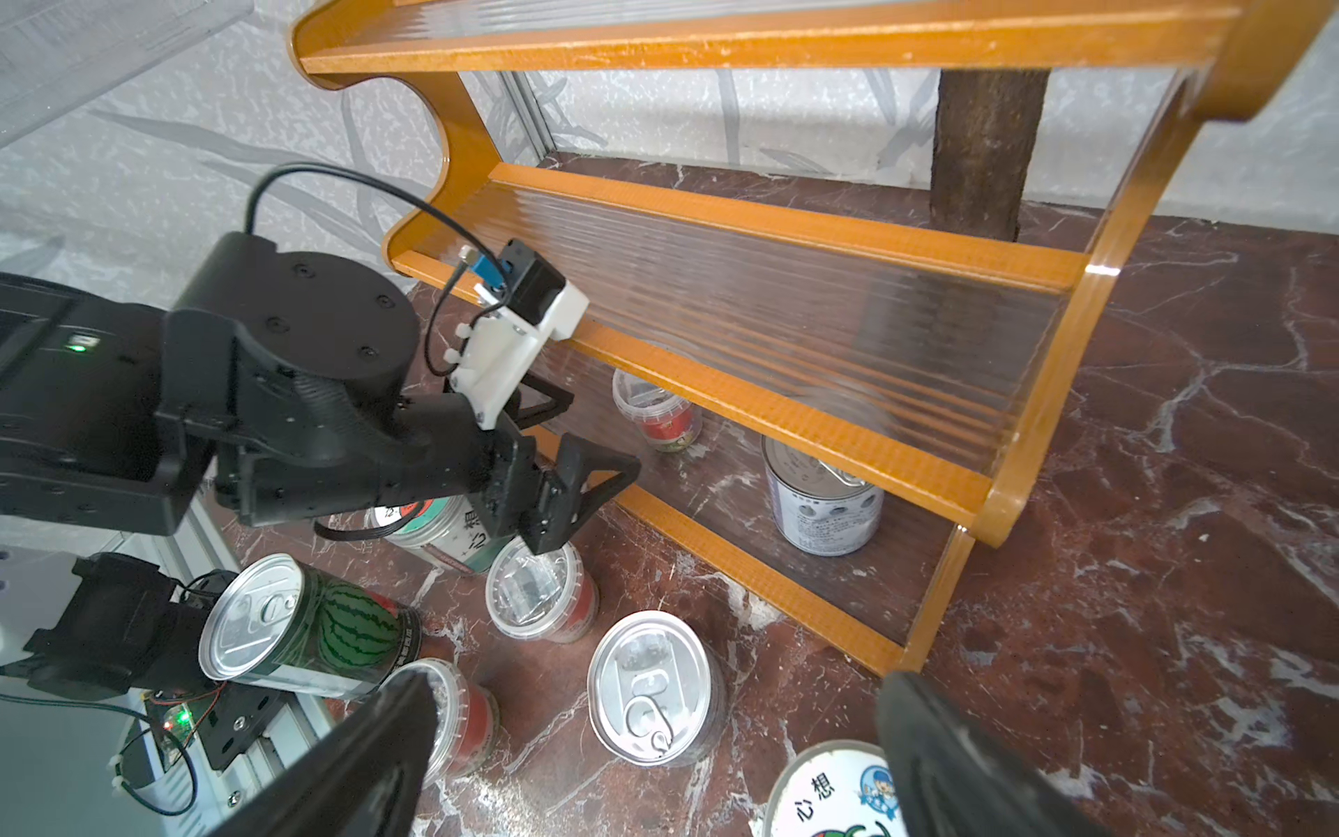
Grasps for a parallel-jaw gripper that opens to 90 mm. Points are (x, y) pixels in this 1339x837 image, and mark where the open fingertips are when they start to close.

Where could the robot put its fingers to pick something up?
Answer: [[633, 775], [689, 616]]

